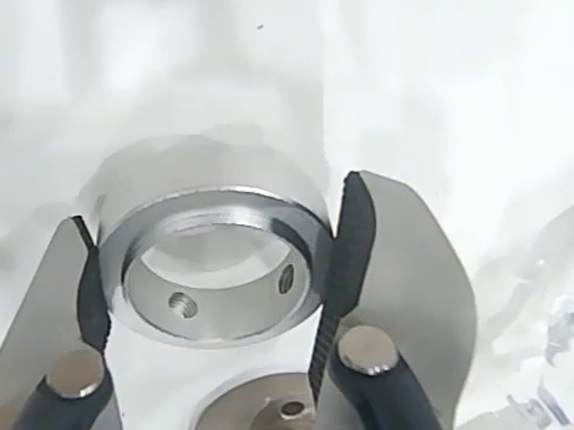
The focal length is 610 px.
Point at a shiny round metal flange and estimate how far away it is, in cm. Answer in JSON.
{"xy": [232, 259], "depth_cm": 14.2}
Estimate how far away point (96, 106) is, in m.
0.124
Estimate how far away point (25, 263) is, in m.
0.141
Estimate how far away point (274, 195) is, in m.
0.107
